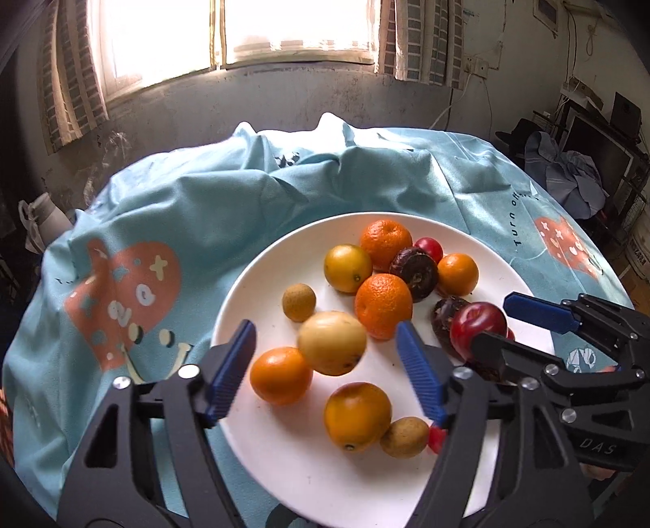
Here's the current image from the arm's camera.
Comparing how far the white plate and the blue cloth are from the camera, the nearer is the white plate.
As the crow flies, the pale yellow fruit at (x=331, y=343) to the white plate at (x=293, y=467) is 80 mm.
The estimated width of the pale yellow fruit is 33 mm.
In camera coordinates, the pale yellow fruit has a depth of 109 mm.
